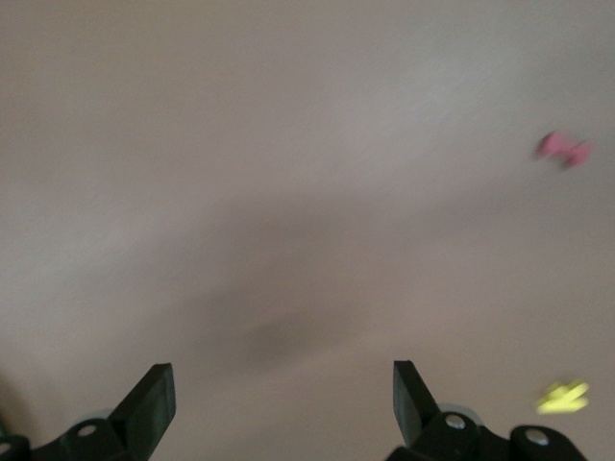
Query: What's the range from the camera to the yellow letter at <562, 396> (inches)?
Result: From the look of it, the yellow letter at <562, 396> is 12.5 inches from the camera.
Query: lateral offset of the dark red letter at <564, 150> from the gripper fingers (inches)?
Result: The left/right displacement of the dark red letter at <564, 150> relative to the tool tip is 8.3 inches to the right.
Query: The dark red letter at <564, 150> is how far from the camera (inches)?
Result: From the lens, the dark red letter at <564, 150> is about 11.3 inches away.
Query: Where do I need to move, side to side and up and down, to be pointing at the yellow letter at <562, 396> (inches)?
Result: The alignment correction needed for the yellow letter at <562, 396> in the tool frame is 9.1 inches to the right and 3.9 inches down.
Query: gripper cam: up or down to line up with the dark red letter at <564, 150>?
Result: For the jaws to point directly at the dark red letter at <564, 150>, the camera frame direction is up.
